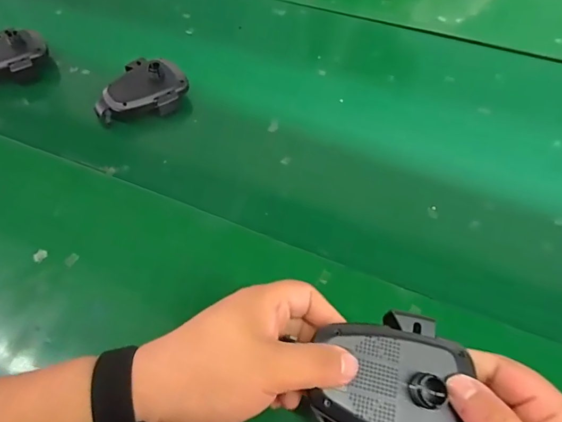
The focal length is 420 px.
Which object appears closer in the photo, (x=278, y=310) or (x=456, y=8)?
(x=278, y=310)

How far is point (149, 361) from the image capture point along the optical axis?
0.780 feet

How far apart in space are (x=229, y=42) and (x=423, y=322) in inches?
18.82

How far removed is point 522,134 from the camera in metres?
0.567

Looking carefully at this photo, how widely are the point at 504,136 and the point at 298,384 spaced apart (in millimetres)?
468

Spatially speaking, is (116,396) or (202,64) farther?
(202,64)

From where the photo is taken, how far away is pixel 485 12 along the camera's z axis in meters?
0.654

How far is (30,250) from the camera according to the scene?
0.393 meters

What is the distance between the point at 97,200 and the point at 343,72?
0.387 meters

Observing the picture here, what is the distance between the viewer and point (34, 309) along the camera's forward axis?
366mm

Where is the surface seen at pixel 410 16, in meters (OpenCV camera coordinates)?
(0.197, -0.300, 0.651)

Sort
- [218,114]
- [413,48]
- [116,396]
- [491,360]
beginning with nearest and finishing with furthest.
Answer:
[116,396] → [491,360] → [218,114] → [413,48]

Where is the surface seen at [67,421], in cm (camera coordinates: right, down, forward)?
(-11.3, 10.9, 22.1)

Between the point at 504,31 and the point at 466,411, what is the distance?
57.1cm

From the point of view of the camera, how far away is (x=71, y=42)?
1.902 feet

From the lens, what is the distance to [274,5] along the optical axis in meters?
0.647

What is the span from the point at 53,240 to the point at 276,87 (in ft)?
1.170

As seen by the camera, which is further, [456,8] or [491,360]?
[456,8]

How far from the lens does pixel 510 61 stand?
1.986 ft

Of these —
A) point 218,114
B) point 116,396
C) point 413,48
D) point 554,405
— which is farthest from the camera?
point 413,48

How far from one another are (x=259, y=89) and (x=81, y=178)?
0.278 m

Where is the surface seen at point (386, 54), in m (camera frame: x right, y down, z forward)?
(0.151, -0.229, 0.617)

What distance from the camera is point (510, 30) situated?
633 mm
